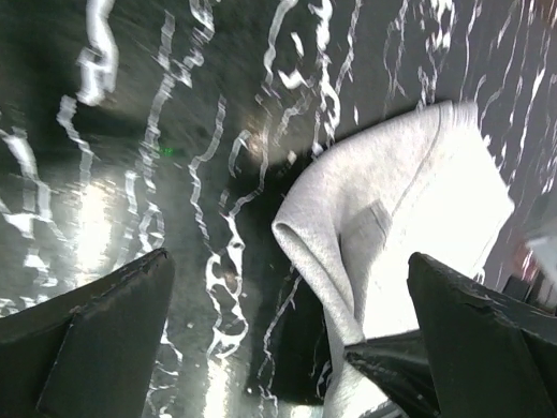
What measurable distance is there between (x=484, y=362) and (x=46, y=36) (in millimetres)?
197

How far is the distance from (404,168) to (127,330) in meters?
0.262

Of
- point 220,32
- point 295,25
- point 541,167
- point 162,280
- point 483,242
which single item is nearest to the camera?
point 162,280

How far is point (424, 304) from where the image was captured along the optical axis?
131 mm

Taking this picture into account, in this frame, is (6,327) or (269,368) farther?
(269,368)

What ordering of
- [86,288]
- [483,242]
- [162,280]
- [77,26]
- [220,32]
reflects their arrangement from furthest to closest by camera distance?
[483,242] → [220,32] → [77,26] → [162,280] → [86,288]

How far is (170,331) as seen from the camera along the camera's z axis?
0.256 m

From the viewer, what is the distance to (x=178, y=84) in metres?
0.213

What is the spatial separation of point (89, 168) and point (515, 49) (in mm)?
385

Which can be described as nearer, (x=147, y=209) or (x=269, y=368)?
(x=147, y=209)

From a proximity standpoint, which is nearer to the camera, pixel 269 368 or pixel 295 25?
pixel 295 25

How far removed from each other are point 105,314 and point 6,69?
0.132m

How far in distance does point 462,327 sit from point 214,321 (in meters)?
0.195

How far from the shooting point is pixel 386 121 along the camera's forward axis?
0.307 meters

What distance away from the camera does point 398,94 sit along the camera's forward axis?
0.307 m

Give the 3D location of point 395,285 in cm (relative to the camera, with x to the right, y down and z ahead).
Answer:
(10.5, 6.9, 37.2)

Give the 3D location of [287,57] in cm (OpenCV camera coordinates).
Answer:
(0.5, -8.9, 24.4)

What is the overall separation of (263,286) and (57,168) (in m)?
0.149

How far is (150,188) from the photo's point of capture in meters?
0.221

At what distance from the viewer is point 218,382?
29.1 cm

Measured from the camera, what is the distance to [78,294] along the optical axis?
10.0cm

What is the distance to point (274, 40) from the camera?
0.773 ft

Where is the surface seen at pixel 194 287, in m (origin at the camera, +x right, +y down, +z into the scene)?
(-0.050, 0.048, 0.256)
